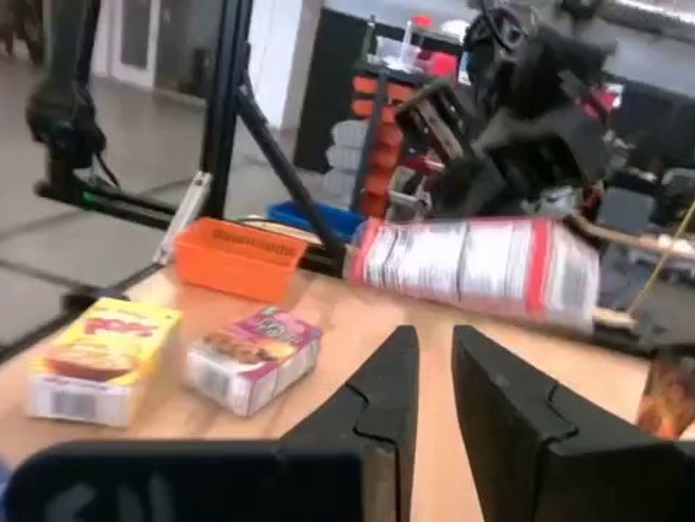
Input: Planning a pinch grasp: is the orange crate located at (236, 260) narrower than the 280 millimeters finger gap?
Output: Yes.
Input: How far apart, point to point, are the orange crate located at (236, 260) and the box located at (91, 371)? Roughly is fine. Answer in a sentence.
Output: Going straight from the orange crate located at (236, 260) to the box located at (91, 371) covers 243 millimeters.
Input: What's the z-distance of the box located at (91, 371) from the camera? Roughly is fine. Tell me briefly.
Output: The box located at (91, 371) sits 341 millimeters from the camera.
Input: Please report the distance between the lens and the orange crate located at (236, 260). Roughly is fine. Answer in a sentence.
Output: From where the picture was taken, the orange crate located at (236, 260) is about 567 millimeters away.
